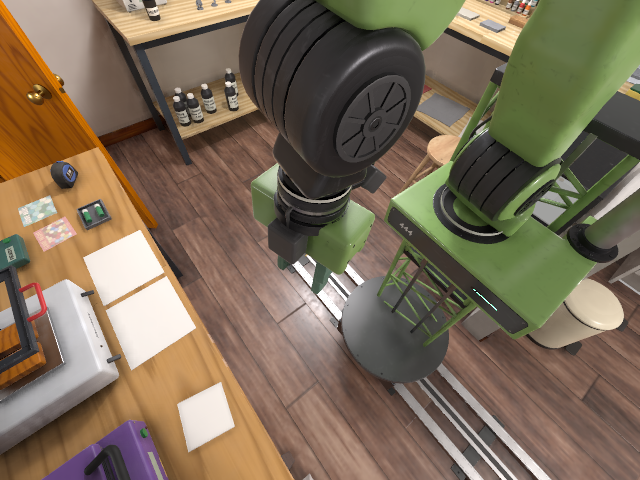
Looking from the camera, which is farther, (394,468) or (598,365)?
(598,365)

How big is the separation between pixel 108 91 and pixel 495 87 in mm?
2512

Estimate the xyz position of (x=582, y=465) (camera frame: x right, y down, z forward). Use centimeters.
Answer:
(115.7, 99.4, 132.9)

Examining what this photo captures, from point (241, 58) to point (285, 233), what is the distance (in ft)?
0.428

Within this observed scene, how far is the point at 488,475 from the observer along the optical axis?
1299 millimetres

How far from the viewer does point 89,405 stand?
2.085ft

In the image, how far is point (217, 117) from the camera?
7.381ft

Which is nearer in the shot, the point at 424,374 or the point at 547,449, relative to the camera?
the point at 424,374

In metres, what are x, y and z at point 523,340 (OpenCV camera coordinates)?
(1.097, 0.542, 1.625)

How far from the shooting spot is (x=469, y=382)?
4.924ft

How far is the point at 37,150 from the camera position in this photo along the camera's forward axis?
1.465 meters

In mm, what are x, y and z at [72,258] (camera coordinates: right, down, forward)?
(-677, 51, 825)

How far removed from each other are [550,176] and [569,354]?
1.624 metres

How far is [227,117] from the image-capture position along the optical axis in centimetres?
225.4

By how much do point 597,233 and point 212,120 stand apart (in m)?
2.292

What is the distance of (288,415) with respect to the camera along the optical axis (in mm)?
1397

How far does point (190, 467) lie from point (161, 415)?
0.118 metres

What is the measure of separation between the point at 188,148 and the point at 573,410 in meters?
2.882

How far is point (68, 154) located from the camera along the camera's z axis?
57.46 inches

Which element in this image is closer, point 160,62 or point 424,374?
point 424,374

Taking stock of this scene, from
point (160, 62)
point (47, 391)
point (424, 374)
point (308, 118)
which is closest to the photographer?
point (308, 118)

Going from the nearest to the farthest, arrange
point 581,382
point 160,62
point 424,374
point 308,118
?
point 308,118 → point 424,374 → point 581,382 → point 160,62

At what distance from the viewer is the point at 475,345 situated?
5.257ft
